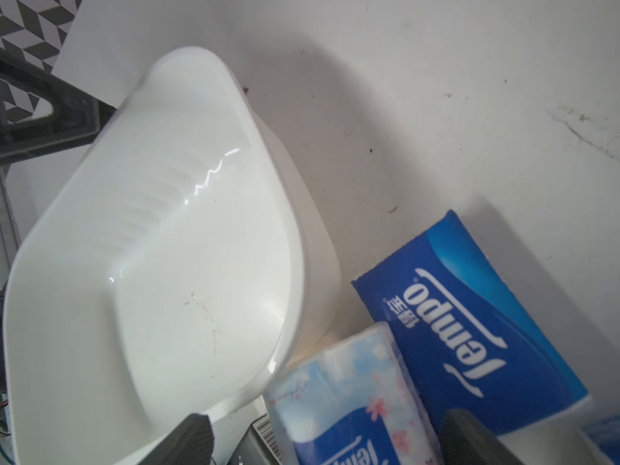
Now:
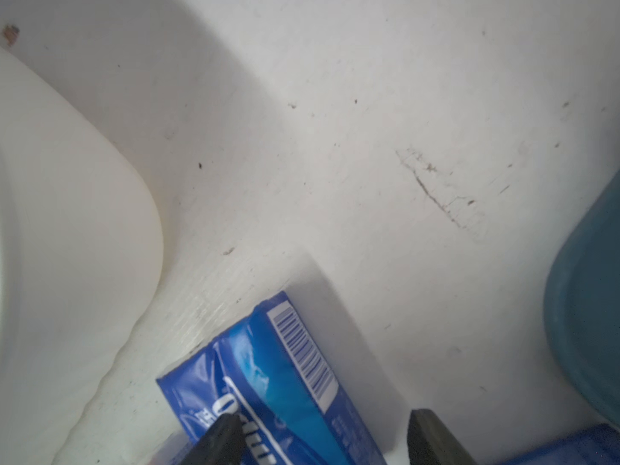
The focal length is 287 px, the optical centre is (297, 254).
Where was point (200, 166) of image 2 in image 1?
[370, 151]
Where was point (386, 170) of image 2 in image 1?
[538, 127]
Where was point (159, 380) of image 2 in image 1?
[353, 281]
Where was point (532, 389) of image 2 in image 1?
out of view
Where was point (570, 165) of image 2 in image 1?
out of view
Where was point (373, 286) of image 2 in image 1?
[534, 221]
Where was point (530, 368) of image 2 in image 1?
out of view
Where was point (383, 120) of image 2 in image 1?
[532, 90]
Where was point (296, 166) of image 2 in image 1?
[454, 136]
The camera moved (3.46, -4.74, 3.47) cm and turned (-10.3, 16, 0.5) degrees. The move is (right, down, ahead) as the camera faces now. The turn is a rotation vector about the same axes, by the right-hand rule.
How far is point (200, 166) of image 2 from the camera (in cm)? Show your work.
Same point in image 1: (370, 151)
Lens distortion: small, but non-square pixels can throw off triangulation
Estimated depth ≈ 10.9 cm
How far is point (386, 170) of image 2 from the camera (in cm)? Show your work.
Same point in image 1: (538, 127)
Lens distortion: small, but non-square pixels can throw off triangulation
Estimated depth ≈ 9.8 cm
